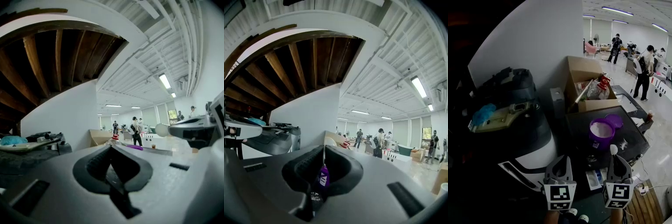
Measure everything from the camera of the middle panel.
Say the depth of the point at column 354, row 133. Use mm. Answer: 5442 millimeters
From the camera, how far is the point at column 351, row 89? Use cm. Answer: 231.1 centimeters
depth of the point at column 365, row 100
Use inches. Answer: 109.6 inches
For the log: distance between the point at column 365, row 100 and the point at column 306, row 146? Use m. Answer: 2.748 meters
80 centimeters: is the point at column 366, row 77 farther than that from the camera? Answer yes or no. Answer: yes
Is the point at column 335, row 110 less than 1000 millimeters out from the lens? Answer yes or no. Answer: no
